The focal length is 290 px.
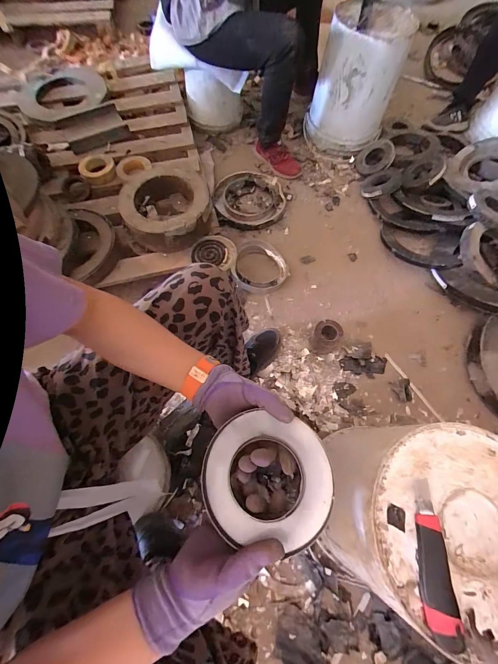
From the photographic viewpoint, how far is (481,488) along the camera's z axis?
42.3cm

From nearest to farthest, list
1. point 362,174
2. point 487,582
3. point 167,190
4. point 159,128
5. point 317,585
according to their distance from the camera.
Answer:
point 487,582, point 317,585, point 167,190, point 159,128, point 362,174

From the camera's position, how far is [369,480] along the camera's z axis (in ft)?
1.43

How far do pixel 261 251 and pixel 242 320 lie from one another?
0.45 metres

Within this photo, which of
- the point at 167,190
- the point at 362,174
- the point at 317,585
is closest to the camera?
the point at 317,585

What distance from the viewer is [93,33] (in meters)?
1.24

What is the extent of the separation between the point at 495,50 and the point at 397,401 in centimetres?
149.7

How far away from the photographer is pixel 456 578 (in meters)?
0.38

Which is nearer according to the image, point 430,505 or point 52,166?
point 430,505

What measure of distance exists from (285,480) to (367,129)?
132.7cm

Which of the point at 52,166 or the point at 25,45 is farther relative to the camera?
the point at 25,45

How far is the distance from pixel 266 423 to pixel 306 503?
0.299 ft

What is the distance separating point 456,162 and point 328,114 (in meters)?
0.52

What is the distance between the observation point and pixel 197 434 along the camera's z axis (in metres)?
0.77

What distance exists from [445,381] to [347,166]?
3.041ft

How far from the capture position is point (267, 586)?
67.7 centimetres

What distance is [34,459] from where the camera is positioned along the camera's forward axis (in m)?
0.32

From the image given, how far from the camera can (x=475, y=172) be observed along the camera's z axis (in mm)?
1085

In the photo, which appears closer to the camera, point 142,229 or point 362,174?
point 142,229

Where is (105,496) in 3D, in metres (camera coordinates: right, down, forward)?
(-0.214, 0.245, 0.427)

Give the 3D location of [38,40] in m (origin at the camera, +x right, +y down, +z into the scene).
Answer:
(-0.942, -1.305, 1.282)

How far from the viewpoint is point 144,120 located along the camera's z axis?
40.78 inches

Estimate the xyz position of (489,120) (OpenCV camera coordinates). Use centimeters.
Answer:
(98.6, -86.8, 117.3)
